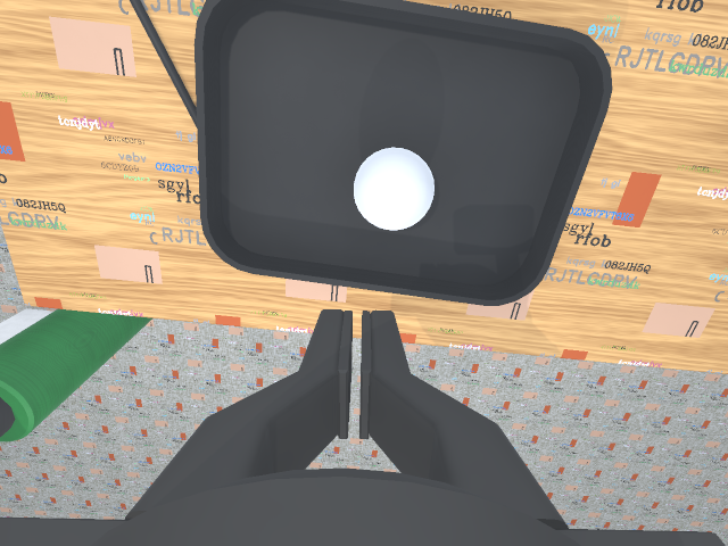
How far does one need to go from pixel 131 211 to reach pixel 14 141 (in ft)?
0.31

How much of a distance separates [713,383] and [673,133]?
1.58 m

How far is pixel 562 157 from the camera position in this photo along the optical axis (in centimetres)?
27.4

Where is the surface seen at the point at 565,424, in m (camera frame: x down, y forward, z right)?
(0.591, 1.427, 0.786)

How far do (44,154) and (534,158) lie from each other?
376mm

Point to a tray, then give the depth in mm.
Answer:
(369, 94), 261 mm

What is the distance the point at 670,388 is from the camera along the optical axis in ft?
4.42

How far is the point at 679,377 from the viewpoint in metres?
1.33

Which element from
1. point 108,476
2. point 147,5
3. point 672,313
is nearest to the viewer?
point 147,5

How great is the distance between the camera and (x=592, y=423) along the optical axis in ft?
4.67

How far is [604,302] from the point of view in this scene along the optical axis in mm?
326

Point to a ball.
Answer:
(394, 189)

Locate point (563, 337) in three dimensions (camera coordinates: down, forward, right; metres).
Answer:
(0.060, 0.341, 0.186)

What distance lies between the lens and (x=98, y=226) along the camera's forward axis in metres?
0.31

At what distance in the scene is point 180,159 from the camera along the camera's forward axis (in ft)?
0.93

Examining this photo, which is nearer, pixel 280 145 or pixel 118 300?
pixel 280 145

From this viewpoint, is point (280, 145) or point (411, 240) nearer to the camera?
point (280, 145)

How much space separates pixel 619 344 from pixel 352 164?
0.973 feet

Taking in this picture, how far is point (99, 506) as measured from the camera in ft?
5.47
